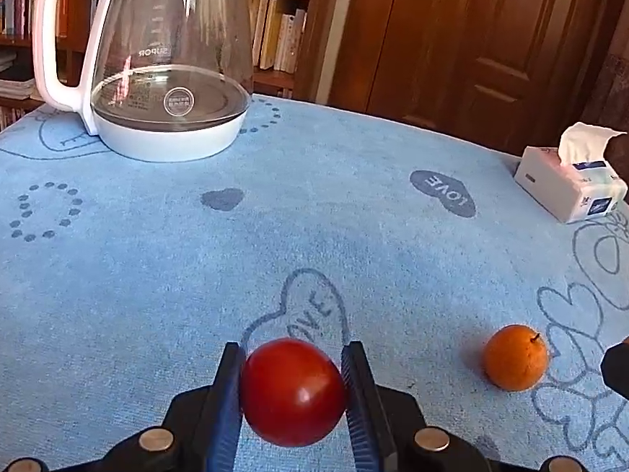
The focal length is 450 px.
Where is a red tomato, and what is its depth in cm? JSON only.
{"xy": [291, 389], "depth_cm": 10.2}
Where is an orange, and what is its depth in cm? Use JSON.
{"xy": [516, 356], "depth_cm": 22.0}
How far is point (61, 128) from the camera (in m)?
0.367
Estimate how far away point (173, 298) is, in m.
0.242
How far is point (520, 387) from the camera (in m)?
0.221
